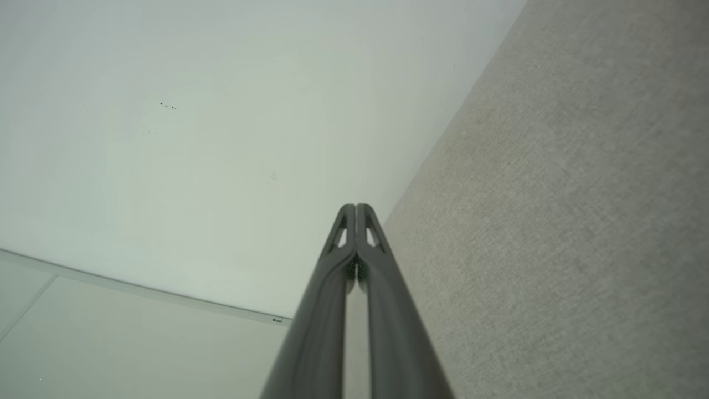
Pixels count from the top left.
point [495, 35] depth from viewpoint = 478 millimetres.
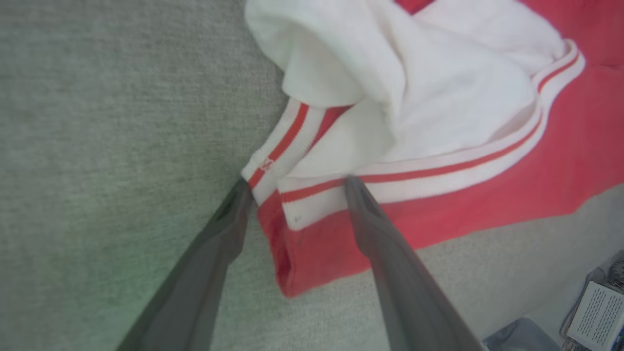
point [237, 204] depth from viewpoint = 82 millimetres.
